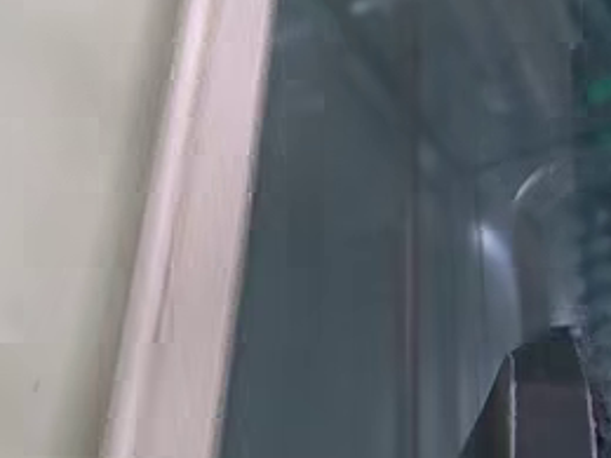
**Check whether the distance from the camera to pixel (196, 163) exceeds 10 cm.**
yes

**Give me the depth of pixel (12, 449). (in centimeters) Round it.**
approximately 20 cm

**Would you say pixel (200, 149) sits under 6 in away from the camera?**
no

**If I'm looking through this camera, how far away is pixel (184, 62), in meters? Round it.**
approximately 0.24 m

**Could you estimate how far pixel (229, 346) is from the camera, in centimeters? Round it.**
approximately 19 cm

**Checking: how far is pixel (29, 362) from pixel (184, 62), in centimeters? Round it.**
approximately 8 cm

